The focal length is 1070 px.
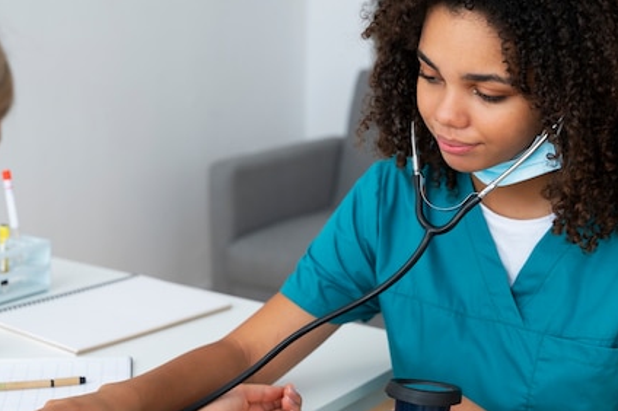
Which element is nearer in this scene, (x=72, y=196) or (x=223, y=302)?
(x=223, y=302)

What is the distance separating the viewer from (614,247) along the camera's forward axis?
1.13 metres

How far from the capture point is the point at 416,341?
122 centimetres

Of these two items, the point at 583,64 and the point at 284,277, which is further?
the point at 284,277

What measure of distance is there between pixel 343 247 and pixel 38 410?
0.43m

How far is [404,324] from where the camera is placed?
48.5 inches

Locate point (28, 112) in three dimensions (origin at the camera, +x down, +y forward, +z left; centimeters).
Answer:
(-23, 264, 69)

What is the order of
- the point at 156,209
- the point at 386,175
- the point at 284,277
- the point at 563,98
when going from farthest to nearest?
the point at 156,209, the point at 284,277, the point at 386,175, the point at 563,98

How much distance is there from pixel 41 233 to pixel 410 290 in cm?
171

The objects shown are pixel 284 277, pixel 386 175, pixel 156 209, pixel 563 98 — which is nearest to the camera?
pixel 563 98

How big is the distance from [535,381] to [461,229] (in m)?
0.19

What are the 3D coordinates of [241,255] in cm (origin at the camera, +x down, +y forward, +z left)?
(13, 272, 17)

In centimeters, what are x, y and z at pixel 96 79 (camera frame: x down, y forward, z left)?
(-33, 282, 56)

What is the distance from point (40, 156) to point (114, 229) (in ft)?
1.19

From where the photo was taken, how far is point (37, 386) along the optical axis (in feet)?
3.73

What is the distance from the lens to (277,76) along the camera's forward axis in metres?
3.46

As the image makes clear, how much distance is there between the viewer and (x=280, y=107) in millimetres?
3507

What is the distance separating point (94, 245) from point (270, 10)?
0.97 meters

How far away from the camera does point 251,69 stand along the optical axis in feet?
11.0

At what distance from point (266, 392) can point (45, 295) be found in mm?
554

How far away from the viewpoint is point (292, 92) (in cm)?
355

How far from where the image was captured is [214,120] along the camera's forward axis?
324cm

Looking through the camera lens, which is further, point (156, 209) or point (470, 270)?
point (156, 209)
